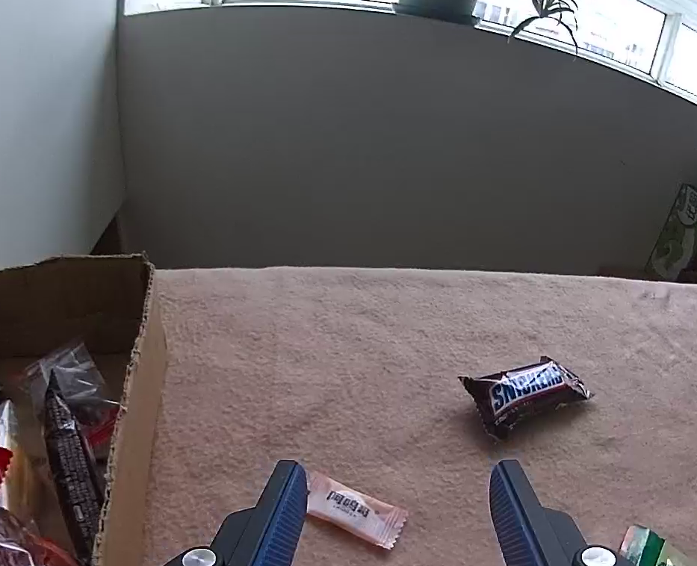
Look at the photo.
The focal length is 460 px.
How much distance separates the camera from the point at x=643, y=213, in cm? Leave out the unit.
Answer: 85.0
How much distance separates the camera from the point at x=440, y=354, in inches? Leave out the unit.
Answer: 11.0
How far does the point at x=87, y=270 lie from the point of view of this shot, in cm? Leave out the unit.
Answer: 22.8
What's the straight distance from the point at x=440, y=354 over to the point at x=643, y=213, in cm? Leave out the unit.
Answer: 84.1
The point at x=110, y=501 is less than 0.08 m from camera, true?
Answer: nope
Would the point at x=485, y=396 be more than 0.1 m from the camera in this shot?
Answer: yep
